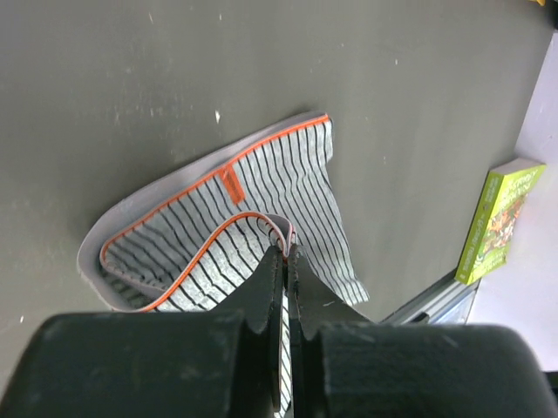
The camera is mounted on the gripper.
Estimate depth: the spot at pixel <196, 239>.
About 21.4cm
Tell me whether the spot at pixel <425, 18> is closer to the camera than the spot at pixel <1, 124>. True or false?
False
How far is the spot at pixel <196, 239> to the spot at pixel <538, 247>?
About 63.9cm
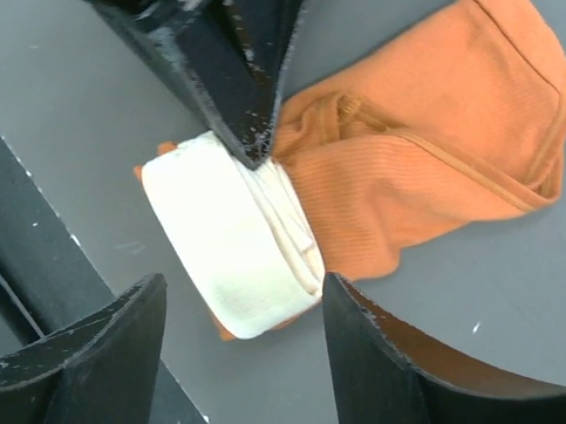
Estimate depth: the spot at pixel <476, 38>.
About 19.6cm
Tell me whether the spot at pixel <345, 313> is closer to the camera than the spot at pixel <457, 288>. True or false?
True
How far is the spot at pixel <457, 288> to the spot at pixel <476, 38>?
About 11.0cm
